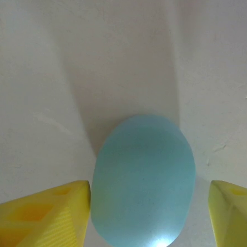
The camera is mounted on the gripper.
- The blue charging case at <143, 175> — how much sideways and how much up or down to line up, in cm? Leave out the unit. Positive means right and down.
= -0.3, -1.4
- camera to the blue charging case at <143, 175> distance pls
Use cm. Leave out the unit.
= 8.3
